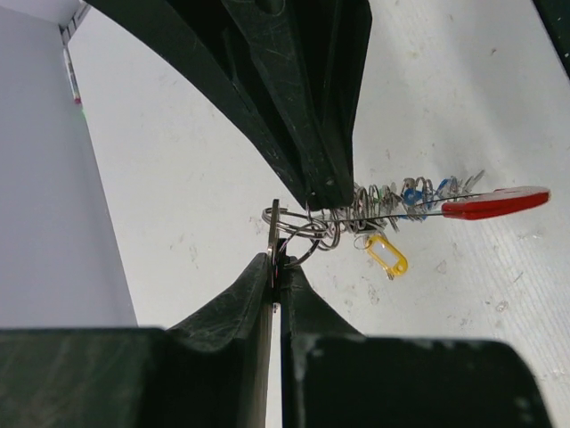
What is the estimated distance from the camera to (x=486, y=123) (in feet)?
1.083

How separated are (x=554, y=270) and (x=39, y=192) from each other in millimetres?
774

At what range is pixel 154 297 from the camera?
66.7 centimetres

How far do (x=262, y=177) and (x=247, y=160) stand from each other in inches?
1.39

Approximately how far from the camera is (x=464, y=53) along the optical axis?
0.338 meters

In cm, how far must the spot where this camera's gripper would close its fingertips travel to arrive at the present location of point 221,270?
42.0

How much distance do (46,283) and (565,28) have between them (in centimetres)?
76.3

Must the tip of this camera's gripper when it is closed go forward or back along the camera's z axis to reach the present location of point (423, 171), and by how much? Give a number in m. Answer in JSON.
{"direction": "forward", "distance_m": 0.217}

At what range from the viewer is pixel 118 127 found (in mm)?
702

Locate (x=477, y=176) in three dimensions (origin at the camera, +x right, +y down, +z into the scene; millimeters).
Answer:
(171, -33, 337)

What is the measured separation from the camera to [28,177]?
693 mm

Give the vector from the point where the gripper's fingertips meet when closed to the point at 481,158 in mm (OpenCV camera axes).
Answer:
(175, -68, 185)

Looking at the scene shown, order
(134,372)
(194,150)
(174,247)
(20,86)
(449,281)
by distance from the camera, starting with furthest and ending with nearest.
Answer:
1. (20,86)
2. (174,247)
3. (194,150)
4. (449,281)
5. (134,372)

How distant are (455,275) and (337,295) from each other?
0.133 meters

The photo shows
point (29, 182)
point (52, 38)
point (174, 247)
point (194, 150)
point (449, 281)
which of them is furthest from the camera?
point (52, 38)

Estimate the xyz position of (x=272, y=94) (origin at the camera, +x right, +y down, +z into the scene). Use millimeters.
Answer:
(-4, -38, 124)

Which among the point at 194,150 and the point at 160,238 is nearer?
the point at 194,150

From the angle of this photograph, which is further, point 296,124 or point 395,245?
point 395,245

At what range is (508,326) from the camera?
32.9cm

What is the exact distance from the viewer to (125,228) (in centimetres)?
70.9

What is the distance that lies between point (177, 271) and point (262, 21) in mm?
559

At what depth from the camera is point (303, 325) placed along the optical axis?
0.081m

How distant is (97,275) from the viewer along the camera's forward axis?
72.5 cm

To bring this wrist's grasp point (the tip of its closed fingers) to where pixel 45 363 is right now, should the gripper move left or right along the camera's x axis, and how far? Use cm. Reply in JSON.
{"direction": "left", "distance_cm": 1.7}

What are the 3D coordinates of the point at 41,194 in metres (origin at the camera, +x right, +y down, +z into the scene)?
(-0.439, -0.034, 0.698)

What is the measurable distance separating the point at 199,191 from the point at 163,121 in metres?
0.137

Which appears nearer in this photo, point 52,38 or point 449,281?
point 449,281
